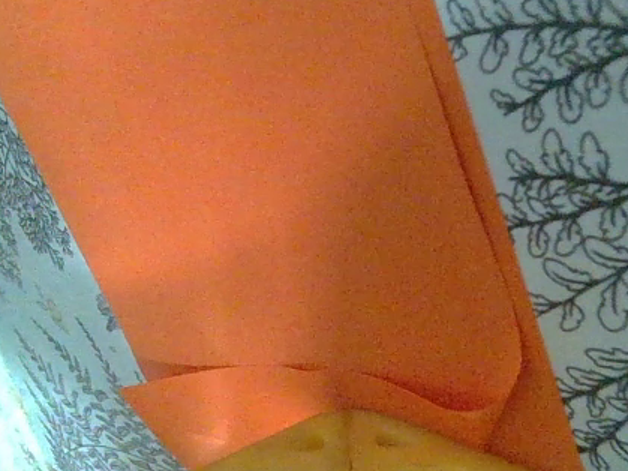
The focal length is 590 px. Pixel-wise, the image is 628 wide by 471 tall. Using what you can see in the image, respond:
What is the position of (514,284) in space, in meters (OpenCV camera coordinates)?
(0.022, 0.005, 0.062)

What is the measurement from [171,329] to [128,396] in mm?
43

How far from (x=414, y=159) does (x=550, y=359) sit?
0.026 meters

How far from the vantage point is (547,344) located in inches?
2.44

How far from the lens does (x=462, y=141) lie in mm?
59

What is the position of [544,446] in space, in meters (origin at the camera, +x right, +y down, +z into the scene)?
(0.027, 0.025, 0.068)

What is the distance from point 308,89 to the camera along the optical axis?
0.238 feet

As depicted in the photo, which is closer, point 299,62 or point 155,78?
point 299,62

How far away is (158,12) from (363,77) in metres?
0.039

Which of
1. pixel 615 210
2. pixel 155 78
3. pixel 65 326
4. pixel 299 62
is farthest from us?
pixel 65 326

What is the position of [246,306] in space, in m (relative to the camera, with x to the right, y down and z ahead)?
(-0.012, 0.012, 0.102)

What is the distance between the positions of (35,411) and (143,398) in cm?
13.9

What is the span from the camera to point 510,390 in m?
0.069

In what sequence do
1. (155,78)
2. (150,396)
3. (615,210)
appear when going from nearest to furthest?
(615,210) < (155,78) < (150,396)

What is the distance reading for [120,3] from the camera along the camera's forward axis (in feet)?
0.303

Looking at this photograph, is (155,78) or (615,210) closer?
(615,210)

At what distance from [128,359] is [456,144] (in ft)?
0.392

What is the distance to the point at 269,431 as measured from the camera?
0.373 ft

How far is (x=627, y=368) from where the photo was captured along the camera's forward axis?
0.057 meters

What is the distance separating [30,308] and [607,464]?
0.600 ft

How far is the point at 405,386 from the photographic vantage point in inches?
3.22

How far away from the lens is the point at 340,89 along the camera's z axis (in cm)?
6.9
